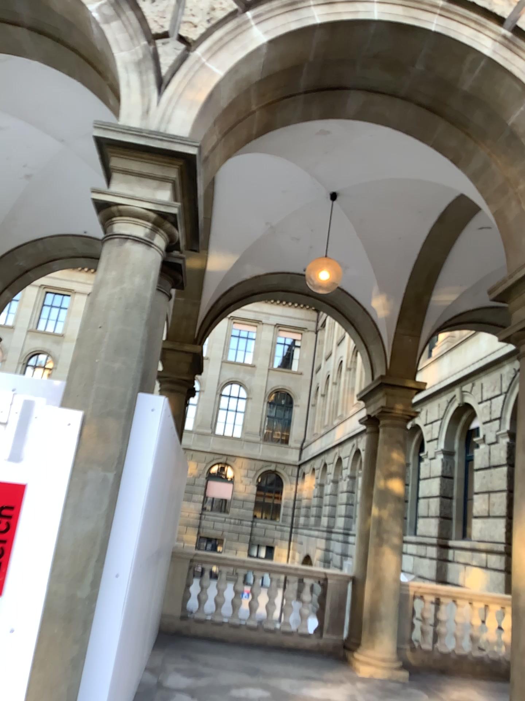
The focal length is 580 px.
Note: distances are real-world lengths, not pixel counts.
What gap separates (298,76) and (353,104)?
0.61 meters

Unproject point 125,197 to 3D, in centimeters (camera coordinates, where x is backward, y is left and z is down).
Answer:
(-336, 79, -85)

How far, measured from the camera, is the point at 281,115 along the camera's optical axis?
467 cm

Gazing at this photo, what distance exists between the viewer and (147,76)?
3596 mm

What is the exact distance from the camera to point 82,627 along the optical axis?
2.90 meters

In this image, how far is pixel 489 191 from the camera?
15.5 ft

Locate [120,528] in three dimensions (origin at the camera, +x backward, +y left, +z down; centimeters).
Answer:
(-316, 77, 101)

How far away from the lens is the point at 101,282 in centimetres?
323

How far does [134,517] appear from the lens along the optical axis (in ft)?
10.7

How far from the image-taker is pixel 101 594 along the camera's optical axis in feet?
9.69

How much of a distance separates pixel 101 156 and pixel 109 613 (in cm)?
258

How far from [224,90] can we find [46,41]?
170 centimetres

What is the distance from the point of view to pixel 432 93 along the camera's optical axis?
441 cm

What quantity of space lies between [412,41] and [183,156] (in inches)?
74.4

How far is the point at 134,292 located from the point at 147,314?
183 mm

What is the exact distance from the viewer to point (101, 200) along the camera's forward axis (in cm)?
338

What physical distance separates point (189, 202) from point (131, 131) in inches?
20.8

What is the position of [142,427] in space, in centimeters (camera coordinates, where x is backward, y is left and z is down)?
(-342, 71, 50)
